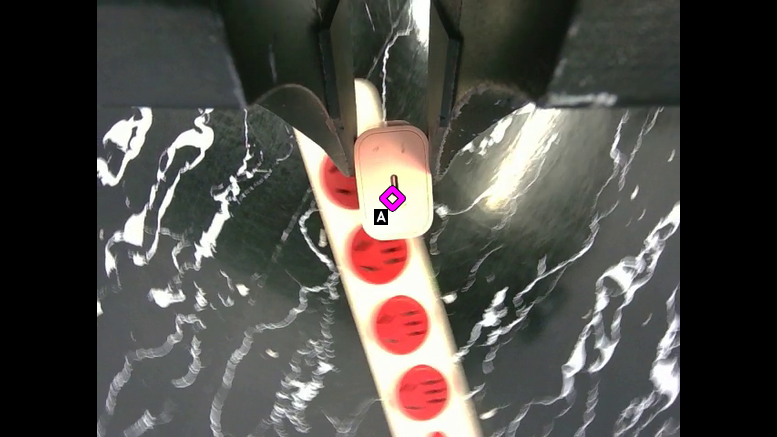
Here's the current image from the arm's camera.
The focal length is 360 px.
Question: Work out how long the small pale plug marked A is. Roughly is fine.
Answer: ~4cm

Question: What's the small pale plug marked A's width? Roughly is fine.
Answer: ~3cm

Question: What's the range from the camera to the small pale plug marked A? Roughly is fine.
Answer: ~13cm

